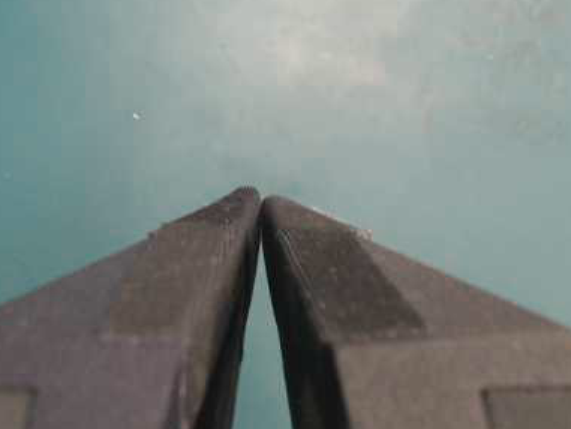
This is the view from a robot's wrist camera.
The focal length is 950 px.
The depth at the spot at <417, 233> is 21 cm.
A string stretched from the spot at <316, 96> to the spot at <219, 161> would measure 3 cm.
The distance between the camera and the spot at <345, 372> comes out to 9 cm.
